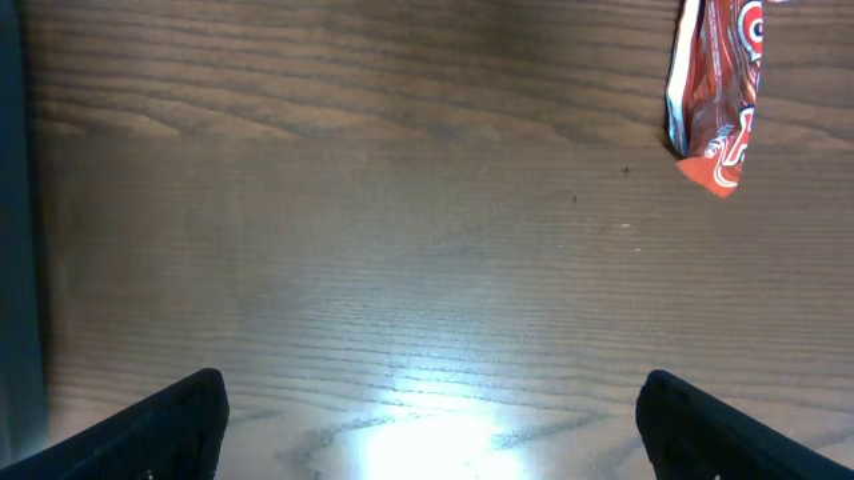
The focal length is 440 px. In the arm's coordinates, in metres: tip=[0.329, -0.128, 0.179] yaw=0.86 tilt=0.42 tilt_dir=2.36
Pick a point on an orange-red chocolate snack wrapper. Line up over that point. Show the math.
Orange-red chocolate snack wrapper: pixel (713, 84)
Going straight down, the gripper lands at: (419, 283)
Offset right in the picture ≈ 0.185 m
Offset up in the picture ≈ 0.129 m
Picture right, in the arm's axes = (cos(yaw), sin(yaw)) = (cos(0.86), sin(0.86)) = (0.652, 0.758)
Picture up, in the arm's axes = (-sin(yaw), cos(yaw)) = (-0.758, 0.652)
Move = offset right · picture right + offset up · picture up = 0.185 · (0.652, 0.758) + 0.129 · (-0.758, 0.652) = (0.023, 0.224) m
Target = tip + move = (0.329, -0.128) + (0.023, 0.224) = (0.352, 0.096) m
Length of the move = √(0.023² + 0.224²) = 0.225 m
Lined up to begin with (within 0.02 m)? 0.225 ≥ 0.02, so no
